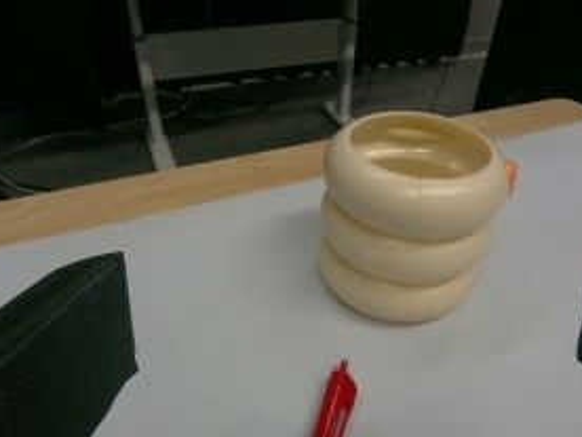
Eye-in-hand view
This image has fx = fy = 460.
length the cream ribbed ceramic pot near (429, 161) please
[mm] Format: JSON
Answer: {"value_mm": 131}
How wide is the cream ribbed ceramic pot near (429, 161) from the gripper's point of view? [mm] Format: JSON
Answer: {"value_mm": 94}
closer to camera: the cream ribbed ceramic pot near (429, 161) or the red pen near (338, 402)? Format: JSON
Answer: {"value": "red pen"}
